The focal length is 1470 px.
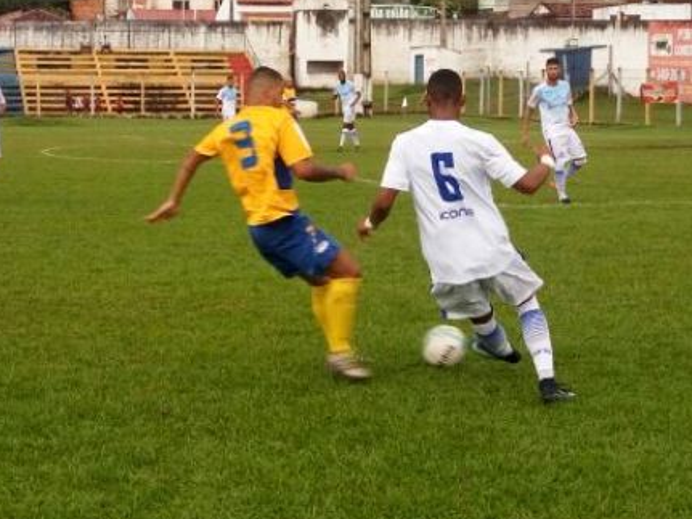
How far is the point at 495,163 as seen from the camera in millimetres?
7787

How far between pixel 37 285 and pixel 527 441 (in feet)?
19.9

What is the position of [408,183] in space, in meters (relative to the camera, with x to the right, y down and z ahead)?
(0.34, -0.41, 7.94)

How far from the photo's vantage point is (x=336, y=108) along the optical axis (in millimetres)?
55033

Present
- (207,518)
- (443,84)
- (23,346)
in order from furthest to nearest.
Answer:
(23,346) > (443,84) > (207,518)

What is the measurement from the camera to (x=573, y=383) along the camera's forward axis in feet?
26.3

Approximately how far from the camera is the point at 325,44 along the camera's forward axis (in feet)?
213

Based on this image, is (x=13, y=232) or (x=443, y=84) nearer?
(x=443, y=84)

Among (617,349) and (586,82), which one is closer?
(617,349)

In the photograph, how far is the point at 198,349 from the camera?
9.18 meters

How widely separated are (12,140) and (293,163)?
2863 cm

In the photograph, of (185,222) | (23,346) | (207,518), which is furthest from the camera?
(185,222)

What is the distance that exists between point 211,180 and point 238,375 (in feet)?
47.3

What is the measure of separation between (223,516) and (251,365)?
2934mm

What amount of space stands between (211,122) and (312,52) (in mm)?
17634

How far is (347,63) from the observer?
63.5 metres

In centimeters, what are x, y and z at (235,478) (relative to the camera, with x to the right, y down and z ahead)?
(-46, 92, 631)

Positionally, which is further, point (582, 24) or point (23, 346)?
point (582, 24)

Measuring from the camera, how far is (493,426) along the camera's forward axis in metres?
7.08

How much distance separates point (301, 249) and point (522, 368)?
145 cm

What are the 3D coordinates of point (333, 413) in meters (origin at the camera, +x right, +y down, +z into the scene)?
(-0.06, 0.77, 7.44)

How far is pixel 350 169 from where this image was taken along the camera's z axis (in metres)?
8.41

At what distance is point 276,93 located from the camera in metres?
8.79
